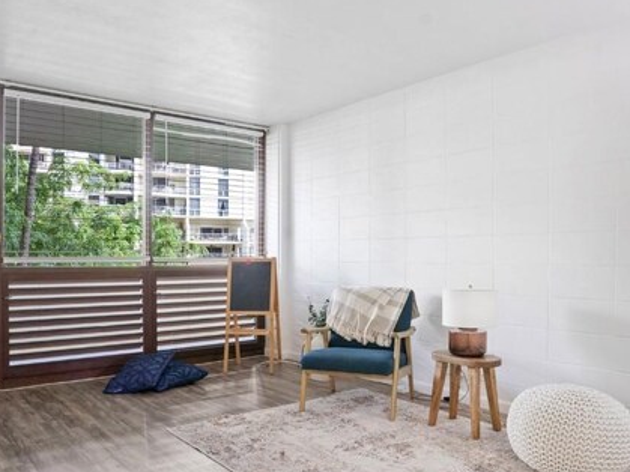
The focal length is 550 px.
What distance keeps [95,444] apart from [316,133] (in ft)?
11.3

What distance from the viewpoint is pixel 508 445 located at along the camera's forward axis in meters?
3.03

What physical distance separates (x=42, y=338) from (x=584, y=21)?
15.1ft

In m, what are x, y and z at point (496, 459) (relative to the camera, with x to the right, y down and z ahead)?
(0.96, 1.18, 2.83)

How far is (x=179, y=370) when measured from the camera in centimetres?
462

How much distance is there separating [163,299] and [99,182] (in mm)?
1192

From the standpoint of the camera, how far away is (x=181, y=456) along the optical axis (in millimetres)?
2973

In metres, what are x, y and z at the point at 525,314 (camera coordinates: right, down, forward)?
(1.41, 0.53, 3.61)

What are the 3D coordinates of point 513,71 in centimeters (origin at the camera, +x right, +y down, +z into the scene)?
(136, -113, 376)

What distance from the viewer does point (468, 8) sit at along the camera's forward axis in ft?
10.2

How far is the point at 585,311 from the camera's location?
328 centimetres

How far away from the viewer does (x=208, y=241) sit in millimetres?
5618

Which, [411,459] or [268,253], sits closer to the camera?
[411,459]

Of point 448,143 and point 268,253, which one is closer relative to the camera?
point 448,143

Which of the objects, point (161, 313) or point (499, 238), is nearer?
point (499, 238)

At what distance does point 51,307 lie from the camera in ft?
15.4

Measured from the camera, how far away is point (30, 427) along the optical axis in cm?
351

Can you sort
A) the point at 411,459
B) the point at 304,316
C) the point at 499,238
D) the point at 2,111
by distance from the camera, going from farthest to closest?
the point at 304,316 → the point at 2,111 → the point at 499,238 → the point at 411,459

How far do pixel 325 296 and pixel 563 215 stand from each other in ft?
8.20

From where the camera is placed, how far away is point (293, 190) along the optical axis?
5830 millimetres

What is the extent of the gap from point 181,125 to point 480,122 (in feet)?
9.63

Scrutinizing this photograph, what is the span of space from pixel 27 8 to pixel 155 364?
2.72 meters

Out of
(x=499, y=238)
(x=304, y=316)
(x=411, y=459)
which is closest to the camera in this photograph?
(x=411, y=459)
